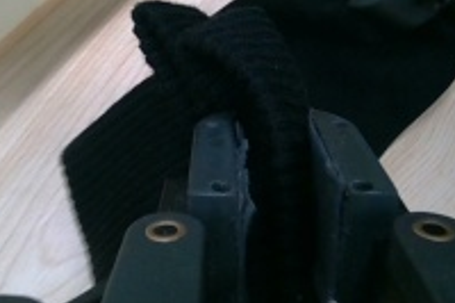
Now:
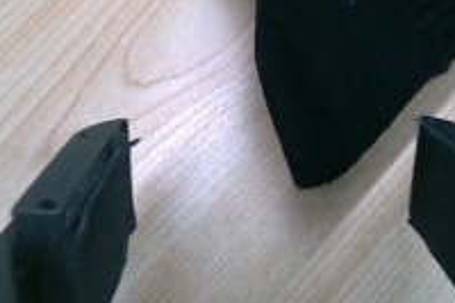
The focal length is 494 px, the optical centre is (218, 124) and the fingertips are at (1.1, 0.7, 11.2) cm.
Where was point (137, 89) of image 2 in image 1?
[52, 267]
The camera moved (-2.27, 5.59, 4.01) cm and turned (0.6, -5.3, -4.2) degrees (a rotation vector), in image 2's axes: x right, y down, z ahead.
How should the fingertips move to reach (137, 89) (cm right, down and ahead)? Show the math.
Same point in image 1: (52, 267)
Lens distortion: small
Without the rotation = (52, 267) rotated by (-0.6, 5.3, 4.2) degrees = (91, 258)
Disparity in y = 258 − 89 = 169 px
Pixels from centre = 258 − 124 = 134 px
Depth = (focal length × move down − pixels from centre × move ahead) ÷ disparity = (494 × 5.59 − 134 × 4.01) ÷ 169 = (2761.46 − 537.34) ÷ 169 = 2224.12 ÷ 169 = 13.2 cm
Right of the camera = (x − centre x) × depth ÷ focal length = (137 − 218) × 13.2 ÷ 494 = -2.2 cm
Down from the camera = (y − centre y) × depth ÷ focal length = (89 − 124) × 13.2 ÷ 494 = -0.9 cm
Offset = (right, down, depth) − fingertips = (-2.2, -0.9, 13.2) − (1.1, 0.7, 11.2) = (-3.3, -1.6, 2.0) cm
Between the fingers? no
